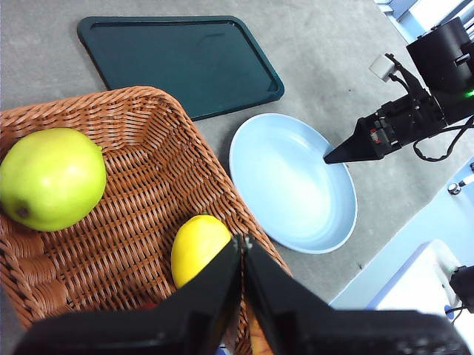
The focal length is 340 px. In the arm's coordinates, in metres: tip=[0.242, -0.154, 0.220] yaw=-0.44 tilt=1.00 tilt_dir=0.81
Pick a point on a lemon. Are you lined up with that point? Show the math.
Lemon: pixel (198, 245)
Spot straight below the gripper: (135, 328)
Gap right in the image ≈ 0.031 m
Gap up in the image ≈ 0.057 m
Image right, in the arm's axes = (cos(yaw), sin(yaw)) = (cos(-0.44), sin(-0.44)) = (0.905, -0.426)
Image up, in the arm's axes = (-sin(yaw), cos(yaw)) = (0.426, 0.905)
Move = gap right × image right + gap up × image up = 0.031 × (0.905, -0.426) + 0.057 × (0.426, 0.905) = (0.052, 0.038) m
Goal = tip + move = (0.242, -0.154) + (0.052, 0.038) = (0.294, -0.116) m
Distance to move = √(0.052² + 0.038²) = 0.064 m
Lined up (within 0.02 m)? 0.064 ≥ 0.02, so no
